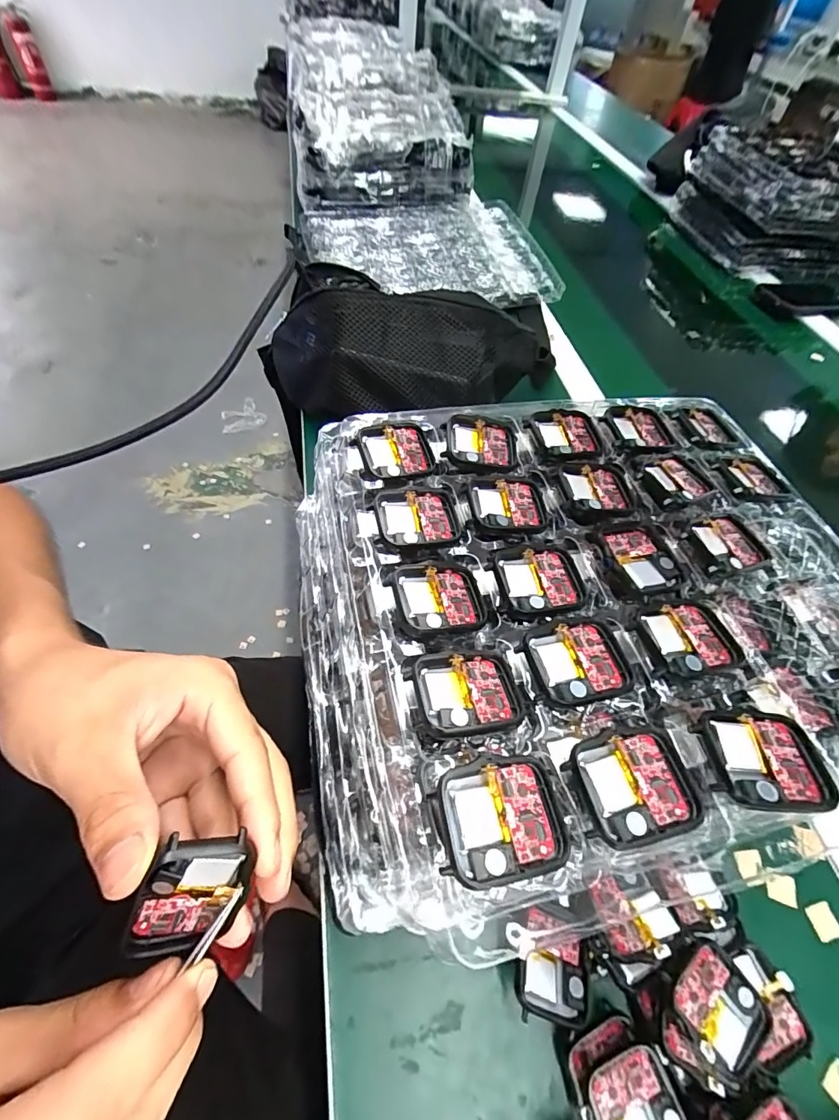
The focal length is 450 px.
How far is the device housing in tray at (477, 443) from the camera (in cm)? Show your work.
Opposite edges: (446, 443), (515, 443)
True size ≈ 4.2 cm
Size in pixels = 515 − 446 = 69 px
Distance from the camera = focal length × true size ÷ size in pixels = 450 × 4.2 ÷ 69 = 27.4 cm
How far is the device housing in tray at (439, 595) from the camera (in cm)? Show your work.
Opposite edges: (396, 602), (481, 602)
True size ≈ 4.1 cm
Size in pixels = 481 − 396 = 85 px
Distance from the camera = focal length × true size ÷ size in pixels = 450 × 4.1 ÷ 85 = 21.7 cm
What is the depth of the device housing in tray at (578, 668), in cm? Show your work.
Opposite edges: (534, 677), (620, 654)
True size ≈ 4.0 cm
Size in pixels = √((620 − 534)² + (677 − 654)²) = 89 px
Distance from the camera = focal length × true size ÷ size in pixels = 450 × 4.0 ÷ 89 = 20.2 cm
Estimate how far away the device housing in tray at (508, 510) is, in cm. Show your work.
Opposite edges: (470, 506), (544, 507)
True size ≈ 4.1 cm
Size in pixels = √((544 − 470)² + (507 − 506)²) = 74 px
Distance from the camera = focal length × true size ÷ size in pixels = 450 × 4.1 ÷ 74 = 24.9 cm
